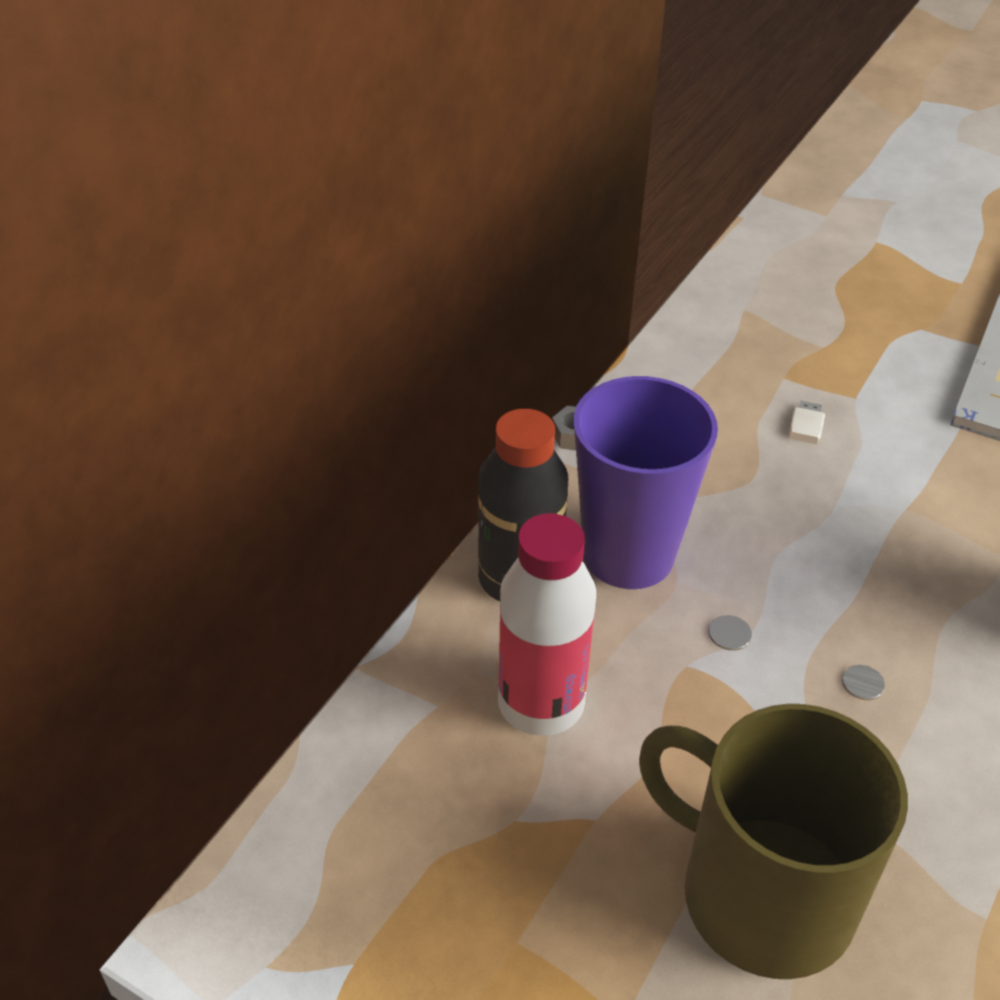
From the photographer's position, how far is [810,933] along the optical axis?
55.8cm

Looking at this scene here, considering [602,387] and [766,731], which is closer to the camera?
[766,731]

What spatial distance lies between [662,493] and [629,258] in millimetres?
1110

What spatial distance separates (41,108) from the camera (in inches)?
30.12

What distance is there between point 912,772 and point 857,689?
5.3cm

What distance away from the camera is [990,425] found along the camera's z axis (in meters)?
0.834

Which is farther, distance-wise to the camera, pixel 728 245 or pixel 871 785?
pixel 728 245

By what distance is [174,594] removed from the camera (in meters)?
1.089

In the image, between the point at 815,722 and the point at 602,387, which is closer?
the point at 815,722

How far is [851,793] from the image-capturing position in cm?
59.4

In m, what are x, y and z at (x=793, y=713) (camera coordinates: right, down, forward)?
(0.128, 0.093, 0.576)

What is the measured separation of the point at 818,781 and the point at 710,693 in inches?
4.00

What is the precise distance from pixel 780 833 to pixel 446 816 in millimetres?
162

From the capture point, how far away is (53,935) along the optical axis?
113.0cm

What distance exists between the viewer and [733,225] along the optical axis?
1000 mm

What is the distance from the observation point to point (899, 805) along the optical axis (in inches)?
21.42

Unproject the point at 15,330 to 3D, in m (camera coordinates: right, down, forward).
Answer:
(-0.299, -0.105, 0.815)
